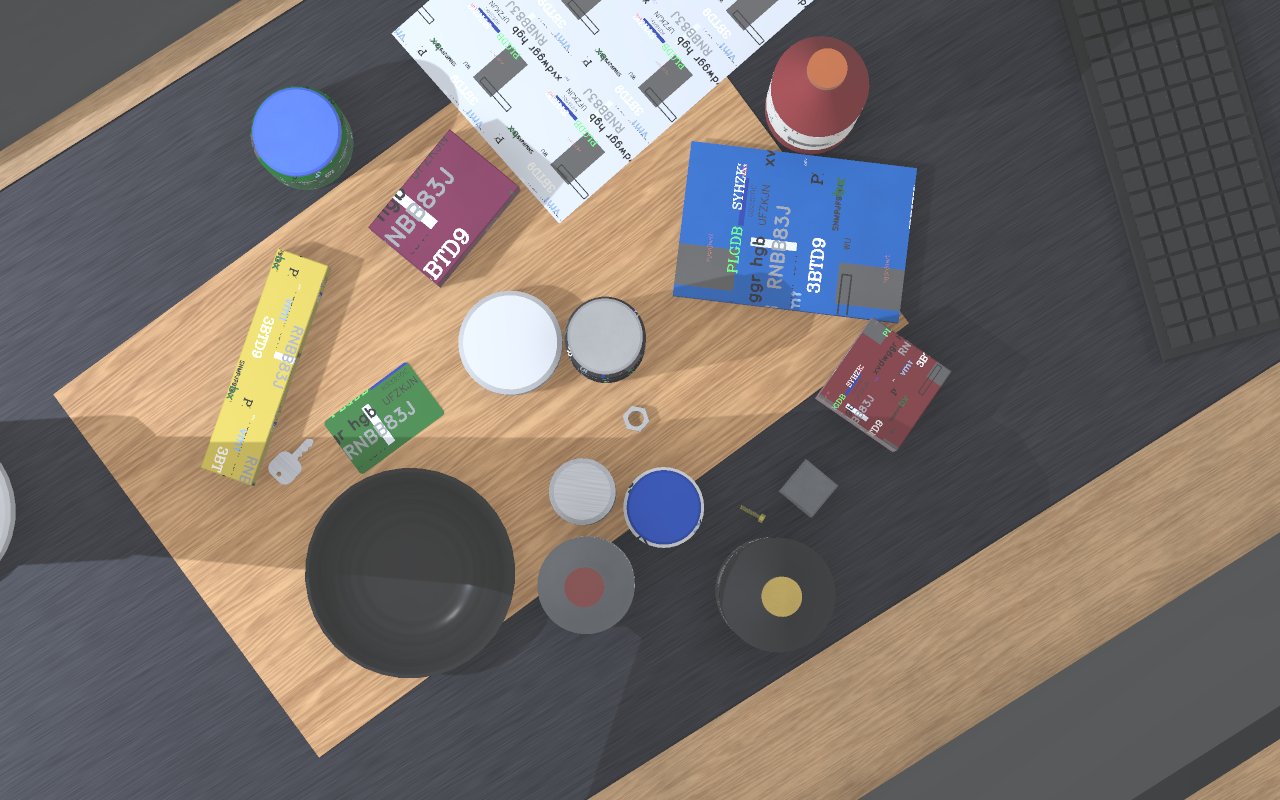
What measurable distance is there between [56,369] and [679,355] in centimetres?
51.4

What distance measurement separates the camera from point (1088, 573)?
13.789 ft

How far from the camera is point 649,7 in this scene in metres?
3.431

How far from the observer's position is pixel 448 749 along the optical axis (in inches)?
134.41

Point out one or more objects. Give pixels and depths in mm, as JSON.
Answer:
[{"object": "nut", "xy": [637, 427], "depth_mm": 3410}]

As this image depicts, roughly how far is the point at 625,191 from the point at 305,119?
28.2cm

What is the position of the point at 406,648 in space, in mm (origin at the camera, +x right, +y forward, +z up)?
(-191, 3400, -204)

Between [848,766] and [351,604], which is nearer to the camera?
[351,604]

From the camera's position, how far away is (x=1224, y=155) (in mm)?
3413

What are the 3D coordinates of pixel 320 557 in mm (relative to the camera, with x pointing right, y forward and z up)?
(-261, 3389, -129)

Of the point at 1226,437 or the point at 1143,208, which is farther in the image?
the point at 1226,437

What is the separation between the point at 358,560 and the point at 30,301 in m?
0.346

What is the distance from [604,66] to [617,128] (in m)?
0.053

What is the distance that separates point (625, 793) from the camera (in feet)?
13.764

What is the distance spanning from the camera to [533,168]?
3.427 m

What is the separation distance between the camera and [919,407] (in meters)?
3.360

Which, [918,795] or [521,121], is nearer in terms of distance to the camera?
[521,121]

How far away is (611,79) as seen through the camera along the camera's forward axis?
3429 mm
